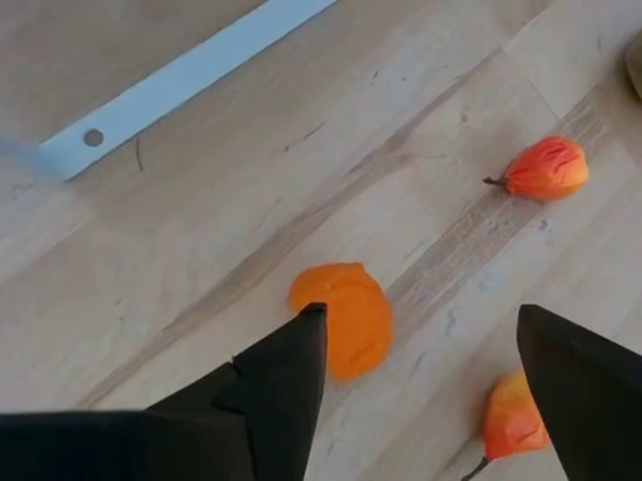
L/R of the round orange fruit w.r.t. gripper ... left
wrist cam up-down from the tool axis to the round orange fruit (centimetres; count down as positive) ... +1.4
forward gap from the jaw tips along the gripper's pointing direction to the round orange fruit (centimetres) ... 2.5
